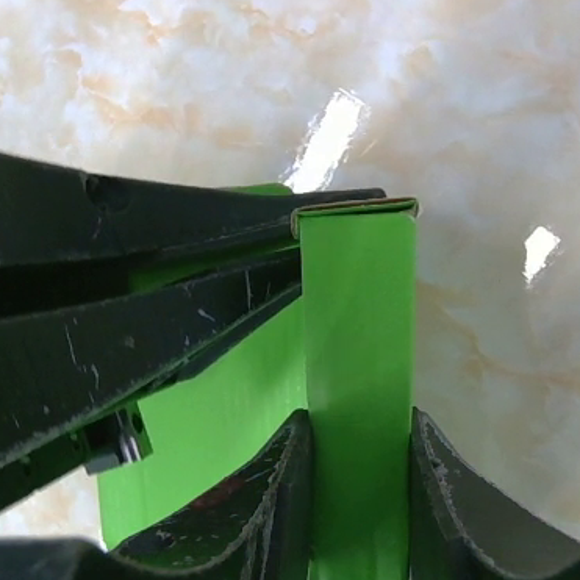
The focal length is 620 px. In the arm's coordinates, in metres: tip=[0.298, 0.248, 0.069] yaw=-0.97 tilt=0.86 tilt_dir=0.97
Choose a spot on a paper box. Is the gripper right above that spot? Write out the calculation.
Paper box: pixel (360, 321)
Spot straight below the gripper: (430, 390)
Offset right in the picture ≈ 0.009 m (as if seen from straight overhead; perspective puts the point's pixel left of the landing spot)
Offset up in the picture ≈ 0.026 m
Picture right, in the arm's axes = (cos(yaw), sin(yaw)) = (cos(-0.97), sin(-0.97)) = (0.565, -0.825)
Picture up, in the arm's axes = (-sin(yaw), cos(yaw)) = (0.825, 0.565)
Move = offset right × picture right + offset up × picture up = 0.009 × (0.565, -0.825) + 0.026 × (0.825, 0.565) = (0.027, 0.007) m
Goal = tip + move = (0.298, 0.248) + (0.027, 0.007) = (0.325, 0.255) m
Distance to move = √(0.027² + 0.007²) = 0.028 m
Lined up (within 0.02 m)? 0.028 ≥ 0.02, so no
